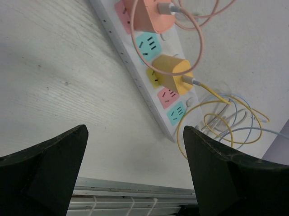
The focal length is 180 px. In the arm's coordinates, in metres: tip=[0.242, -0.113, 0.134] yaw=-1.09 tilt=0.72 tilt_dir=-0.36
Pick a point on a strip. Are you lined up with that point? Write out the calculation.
Strip: pixel (138, 76)
Going straight down, the gripper lands at: (90, 92)
Gap right in the image ~ 0.057 m
Gap up in the image ~ 0.019 m
Image right, in the arm's axes = (cos(yaw), sin(yaw)) = (cos(-1.09), sin(-1.09)) = (0.462, -0.887)
Image up, in the arm's axes = (-sin(yaw), cos(yaw)) = (0.887, 0.462)
Move = gap right * image right + gap up * image up = 0.057 * (0.462, -0.887) + 0.019 * (0.887, 0.462) = (0.043, -0.042) m
New position = tip + move = (0.242, -0.113) + (0.043, -0.042) = (0.285, -0.155) m
Length of the move = sqrt(0.043**2 + (-0.042)**2) = 0.060 m
Lined up (within 0.02 m)? 0.060 >= 0.02, so no
